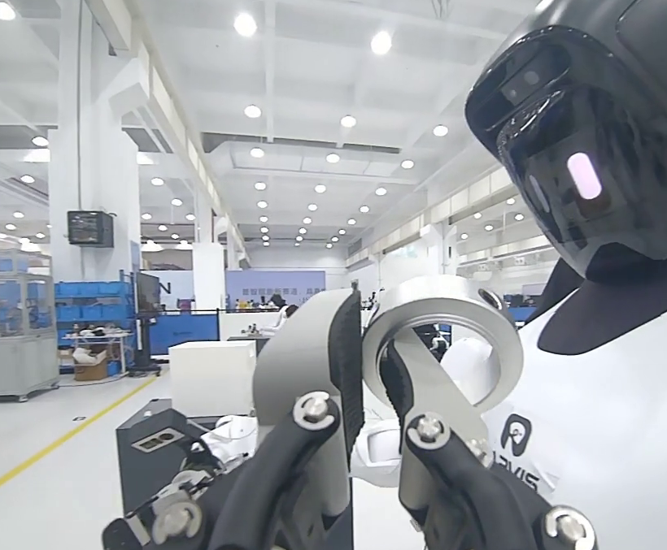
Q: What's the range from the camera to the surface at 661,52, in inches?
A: 9.5
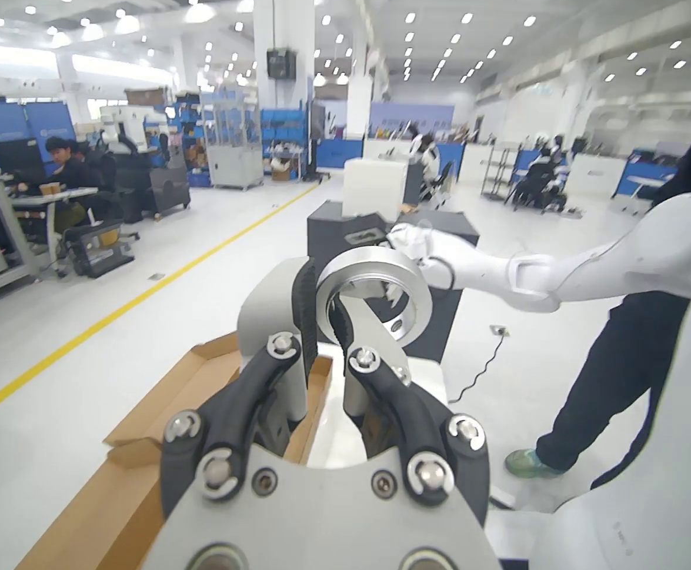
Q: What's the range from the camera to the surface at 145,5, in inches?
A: 200.7
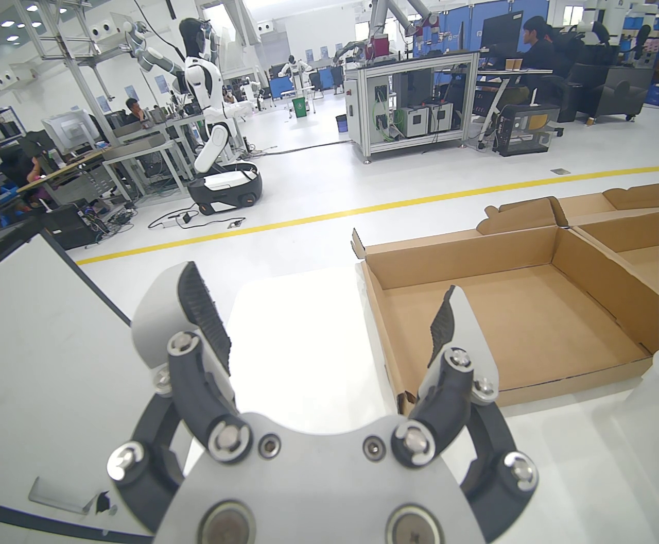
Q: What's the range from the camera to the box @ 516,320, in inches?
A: 12.7
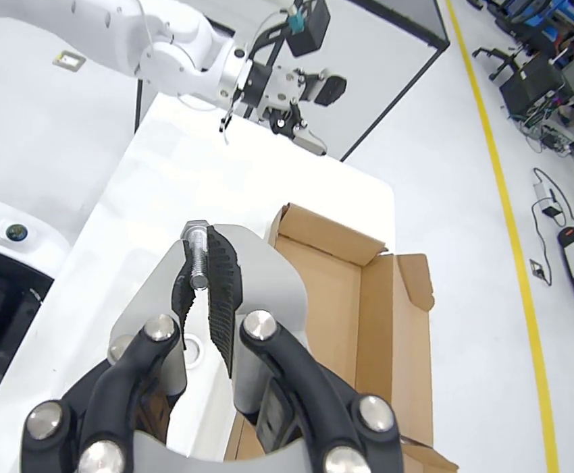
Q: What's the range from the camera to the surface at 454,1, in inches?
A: 159.6
